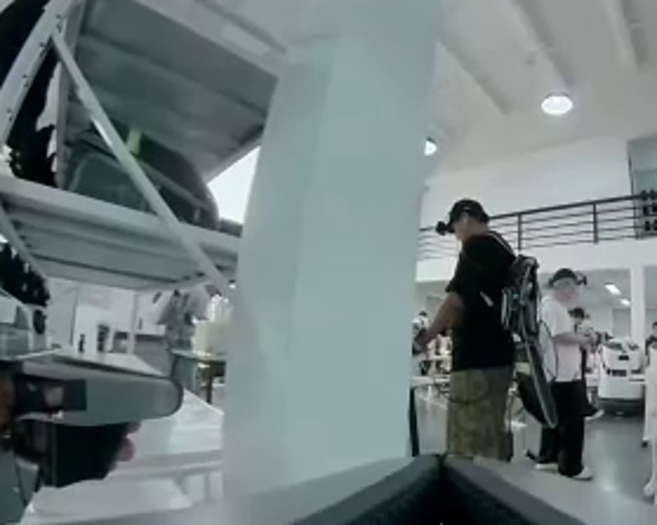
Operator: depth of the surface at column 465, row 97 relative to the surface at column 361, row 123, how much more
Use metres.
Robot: The gap is 5.280 meters.
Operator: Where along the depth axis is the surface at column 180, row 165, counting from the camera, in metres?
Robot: About 0.870 meters.
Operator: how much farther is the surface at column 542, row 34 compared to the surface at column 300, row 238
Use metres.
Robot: Around 3.834 meters, I think.
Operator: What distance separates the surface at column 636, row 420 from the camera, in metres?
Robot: 3.289 meters.
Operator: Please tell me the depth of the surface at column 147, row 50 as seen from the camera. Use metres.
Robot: The camera is 0.755 meters from the surface at column 147, row 50.
